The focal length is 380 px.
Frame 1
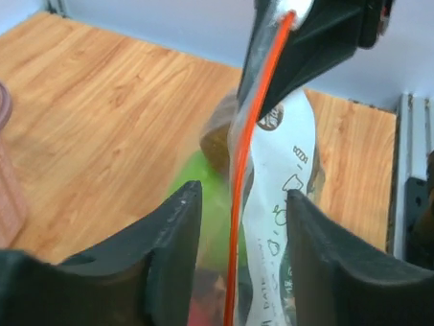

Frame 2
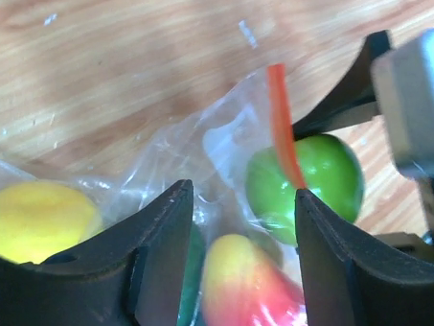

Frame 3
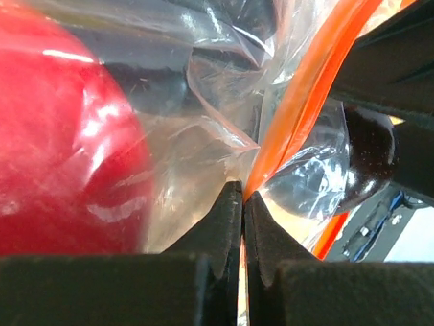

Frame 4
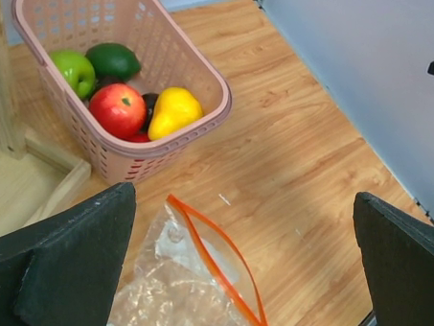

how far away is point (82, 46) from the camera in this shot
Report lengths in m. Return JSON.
{"value_m": 0.636}
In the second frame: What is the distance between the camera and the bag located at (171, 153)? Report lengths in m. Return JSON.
{"value_m": 0.296}
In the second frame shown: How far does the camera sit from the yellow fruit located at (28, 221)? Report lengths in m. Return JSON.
{"value_m": 0.198}
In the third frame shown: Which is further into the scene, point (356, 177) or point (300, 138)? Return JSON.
{"value": "point (356, 177)"}
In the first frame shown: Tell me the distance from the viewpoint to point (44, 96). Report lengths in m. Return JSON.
{"value_m": 0.590}
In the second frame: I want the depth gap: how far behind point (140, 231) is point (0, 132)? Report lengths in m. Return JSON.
{"value_m": 0.149}
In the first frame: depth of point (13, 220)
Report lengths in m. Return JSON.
{"value_m": 0.406}
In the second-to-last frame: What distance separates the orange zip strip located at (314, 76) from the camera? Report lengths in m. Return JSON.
{"value_m": 0.114}
